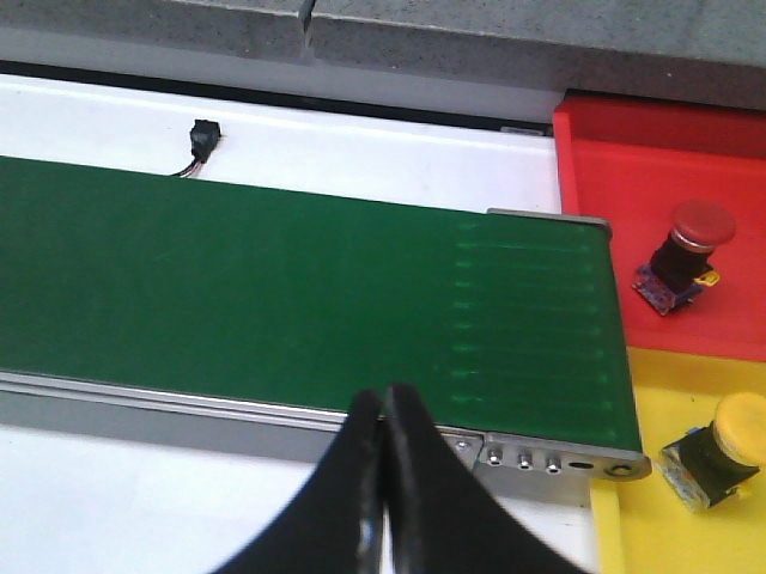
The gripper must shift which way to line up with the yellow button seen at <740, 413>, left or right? Right
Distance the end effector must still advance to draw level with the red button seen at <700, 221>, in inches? 10.2in
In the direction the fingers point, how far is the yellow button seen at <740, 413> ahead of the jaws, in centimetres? 15.2cm
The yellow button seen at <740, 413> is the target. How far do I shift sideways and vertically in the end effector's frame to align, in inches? Right 6.8in, down 3.8in
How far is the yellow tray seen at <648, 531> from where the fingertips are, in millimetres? 275mm
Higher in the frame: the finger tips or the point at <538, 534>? The finger tips
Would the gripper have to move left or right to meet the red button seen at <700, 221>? Right
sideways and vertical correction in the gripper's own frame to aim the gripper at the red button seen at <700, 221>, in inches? Right 7.6in, down 1.1in
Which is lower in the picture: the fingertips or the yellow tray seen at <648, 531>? The yellow tray seen at <648, 531>
